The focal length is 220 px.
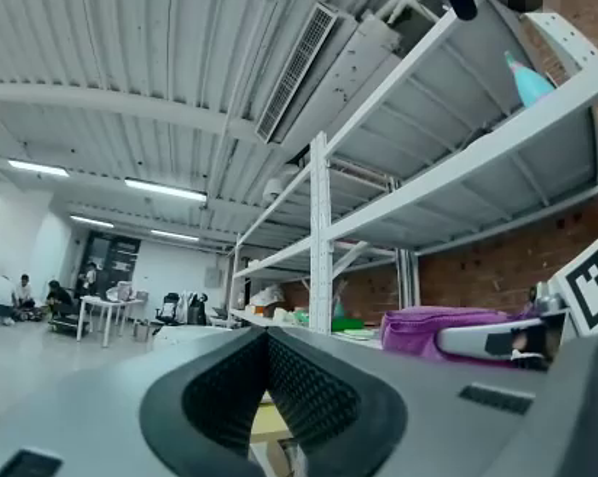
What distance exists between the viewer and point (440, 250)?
108.3 cm

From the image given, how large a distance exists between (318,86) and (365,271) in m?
1.430

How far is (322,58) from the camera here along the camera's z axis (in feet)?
4.150

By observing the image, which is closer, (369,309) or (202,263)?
(369,309)

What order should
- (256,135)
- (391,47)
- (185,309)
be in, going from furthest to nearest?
(185,309) > (256,135) > (391,47)

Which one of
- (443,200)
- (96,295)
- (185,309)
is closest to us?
(443,200)

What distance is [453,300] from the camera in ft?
3.421

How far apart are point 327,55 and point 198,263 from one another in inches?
212.29

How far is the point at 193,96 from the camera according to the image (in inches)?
67.53

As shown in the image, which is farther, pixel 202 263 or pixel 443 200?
pixel 202 263

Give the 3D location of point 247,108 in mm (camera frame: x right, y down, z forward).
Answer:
(-494, -1337, 1960)

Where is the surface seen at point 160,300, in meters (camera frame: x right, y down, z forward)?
(-3.427, 1.647, 4.744)

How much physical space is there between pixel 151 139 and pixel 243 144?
121.5cm

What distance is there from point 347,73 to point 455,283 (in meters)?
1.434

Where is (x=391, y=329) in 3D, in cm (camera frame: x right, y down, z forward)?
(9.7, 9.5, 21.8)

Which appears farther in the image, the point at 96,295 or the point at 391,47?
the point at 96,295

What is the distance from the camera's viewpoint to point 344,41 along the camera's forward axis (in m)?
1.130

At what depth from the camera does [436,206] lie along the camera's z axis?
0.670 metres

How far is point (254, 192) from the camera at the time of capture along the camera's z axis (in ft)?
11.933

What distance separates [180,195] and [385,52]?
114.55 inches

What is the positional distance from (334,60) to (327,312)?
1.595m

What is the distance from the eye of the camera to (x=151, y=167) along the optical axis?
9.167ft

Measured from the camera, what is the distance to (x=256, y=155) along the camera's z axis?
2689 mm
